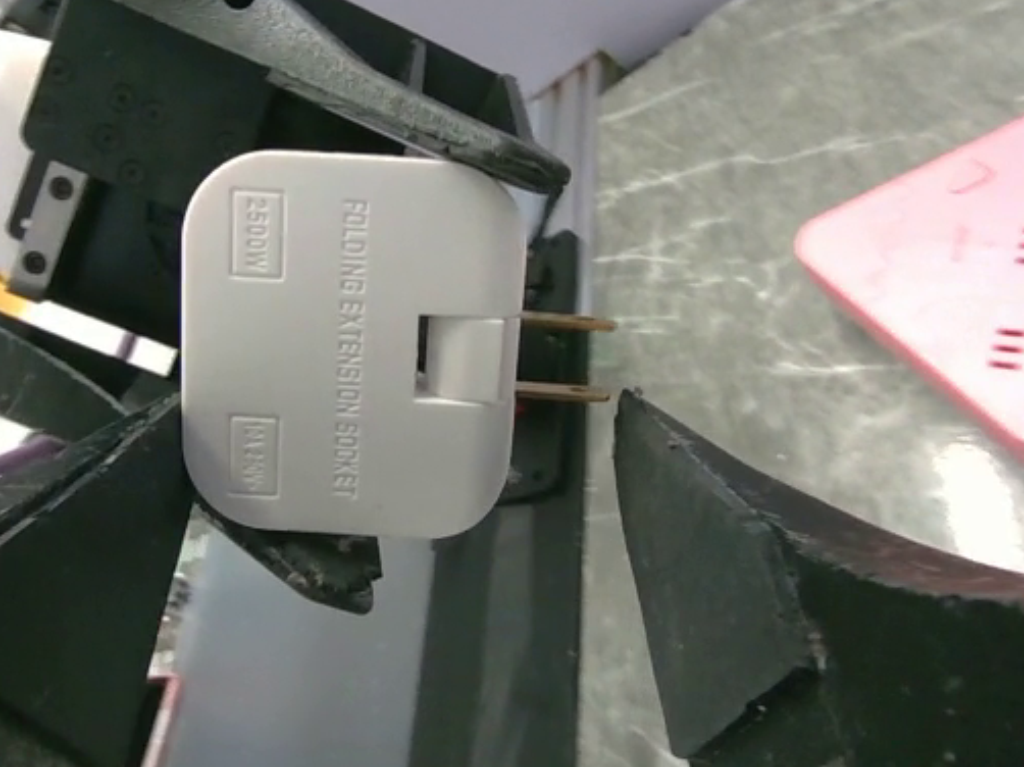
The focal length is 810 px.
How wide do my fingers need to spread to hold the white plug (metres)? A rough figure will do. Digits only.
0.06

From the camera, how far is the pink socket block (metres)? A rough figure will do. Digits only.
0.31

Guess how far the white plug is from the lens. In metres, please. A rough figure will do. Digits only.
0.13

